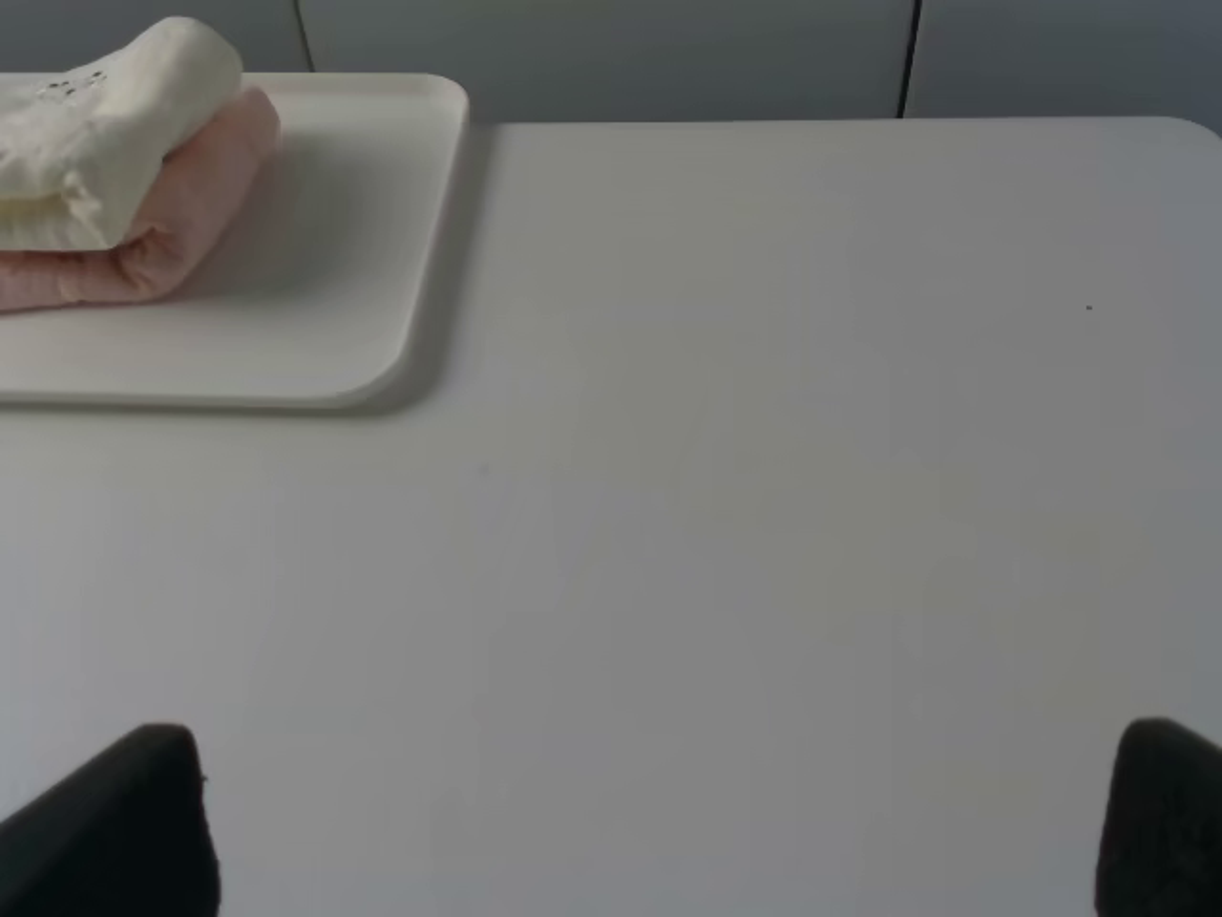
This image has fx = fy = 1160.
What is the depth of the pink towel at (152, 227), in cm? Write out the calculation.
Real size ≈ 15.4 cm
Edge pixels: (30, 309), (276, 145)
Size in pixels = sqrt((276 - 30)^2 + (309 - 145)^2) = 296 px
Distance from the camera = focal length * real size / size in pixels = 1160 * 15.4 / 296 = 60.4 cm
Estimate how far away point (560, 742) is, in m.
0.393
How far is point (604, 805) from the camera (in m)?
0.379
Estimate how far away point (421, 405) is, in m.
0.496
